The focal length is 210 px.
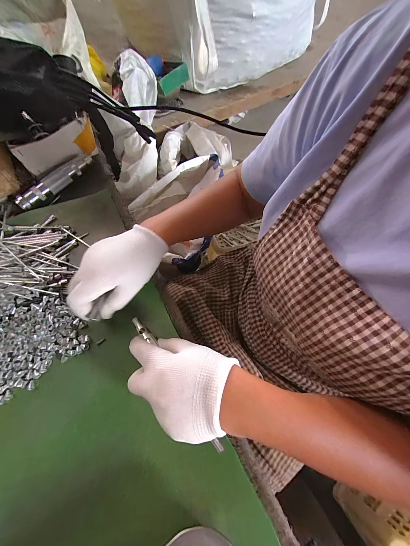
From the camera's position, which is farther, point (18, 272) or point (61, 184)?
point (61, 184)

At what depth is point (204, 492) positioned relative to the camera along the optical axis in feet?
0.724

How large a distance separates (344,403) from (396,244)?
0.562 feet

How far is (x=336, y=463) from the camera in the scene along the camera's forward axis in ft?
0.643

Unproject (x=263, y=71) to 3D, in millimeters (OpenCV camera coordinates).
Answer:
(322, -1103, 1127)

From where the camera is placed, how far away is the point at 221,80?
1028 millimetres

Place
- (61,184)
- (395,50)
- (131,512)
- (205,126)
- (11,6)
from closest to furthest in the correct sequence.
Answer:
(395,50)
(131,512)
(61,184)
(11,6)
(205,126)

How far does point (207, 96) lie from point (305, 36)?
2.034 ft

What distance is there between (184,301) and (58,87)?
391 mm

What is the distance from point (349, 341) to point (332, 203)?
12.8 centimetres

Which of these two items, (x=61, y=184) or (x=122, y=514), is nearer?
(x=122, y=514)

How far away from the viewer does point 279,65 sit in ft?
3.786

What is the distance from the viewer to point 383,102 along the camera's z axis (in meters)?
0.151

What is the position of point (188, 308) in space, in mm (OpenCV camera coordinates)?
(-32, 70, 404)

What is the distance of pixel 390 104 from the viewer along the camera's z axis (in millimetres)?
149

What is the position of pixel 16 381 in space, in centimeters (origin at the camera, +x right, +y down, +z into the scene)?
(-23.2, 13.4, 25.4)

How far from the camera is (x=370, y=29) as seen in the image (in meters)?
0.156

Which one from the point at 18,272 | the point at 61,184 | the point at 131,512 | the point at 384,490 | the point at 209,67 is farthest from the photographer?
the point at 209,67

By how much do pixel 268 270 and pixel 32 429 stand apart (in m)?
0.339

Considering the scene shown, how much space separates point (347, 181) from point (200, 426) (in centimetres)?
25.2

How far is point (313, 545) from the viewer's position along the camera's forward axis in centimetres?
62.0

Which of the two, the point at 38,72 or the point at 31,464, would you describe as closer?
the point at 31,464

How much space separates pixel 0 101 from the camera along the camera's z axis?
295 mm
